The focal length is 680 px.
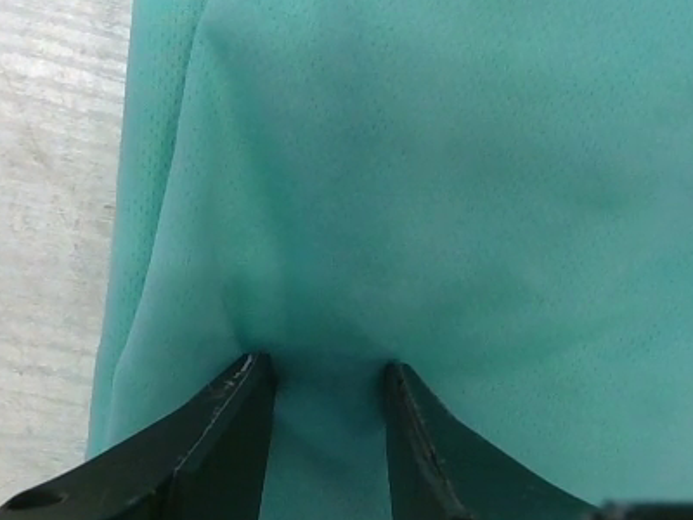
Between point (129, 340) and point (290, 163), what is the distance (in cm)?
5.1

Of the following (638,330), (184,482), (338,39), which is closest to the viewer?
(184,482)

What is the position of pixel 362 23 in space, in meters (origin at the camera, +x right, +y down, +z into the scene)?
(0.003, -0.045, 0.133)

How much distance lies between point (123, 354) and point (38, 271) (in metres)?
0.025

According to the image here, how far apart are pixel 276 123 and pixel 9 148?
5.6cm

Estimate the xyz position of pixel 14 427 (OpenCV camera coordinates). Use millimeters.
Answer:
(-74, 37, 150)

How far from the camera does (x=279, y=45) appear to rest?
0.433 ft

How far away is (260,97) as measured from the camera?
0.135 metres

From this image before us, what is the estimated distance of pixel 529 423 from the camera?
0.520ft

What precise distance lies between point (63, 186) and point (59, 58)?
0.026m

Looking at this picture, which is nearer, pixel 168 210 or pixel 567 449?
pixel 168 210

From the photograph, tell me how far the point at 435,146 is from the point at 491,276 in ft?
0.099

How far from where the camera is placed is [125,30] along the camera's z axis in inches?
5.51

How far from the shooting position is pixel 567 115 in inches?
5.51

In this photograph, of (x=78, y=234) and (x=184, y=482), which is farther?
(x=78, y=234)

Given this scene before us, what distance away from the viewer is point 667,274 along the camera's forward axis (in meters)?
0.150

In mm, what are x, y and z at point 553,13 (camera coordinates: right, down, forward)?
(41, -49, 137)

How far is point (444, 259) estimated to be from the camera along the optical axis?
14.5 centimetres

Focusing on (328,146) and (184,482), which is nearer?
(184,482)

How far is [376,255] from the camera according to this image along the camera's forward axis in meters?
0.144

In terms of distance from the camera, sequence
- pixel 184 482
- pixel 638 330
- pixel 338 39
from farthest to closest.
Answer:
pixel 638 330 → pixel 338 39 → pixel 184 482

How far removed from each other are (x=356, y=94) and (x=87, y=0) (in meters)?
0.057

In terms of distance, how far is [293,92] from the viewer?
0.134 m
